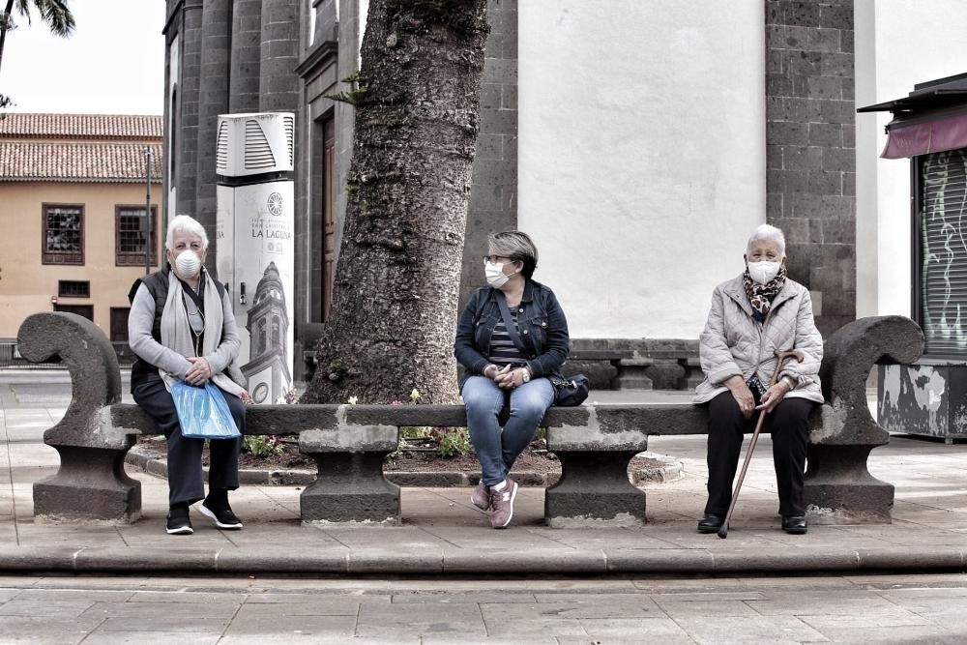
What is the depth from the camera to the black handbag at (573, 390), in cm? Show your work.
Edge pixels: (553, 387), (589, 387)
Physical size across the line of sight ≈ 19.7 cm
Size in the image = 589 − 553 = 36 px
Focal length ≈ 1320 px
Depth = focal length × physical size / size in the image = 1320 × 19.7 / 36 = 722.3 cm
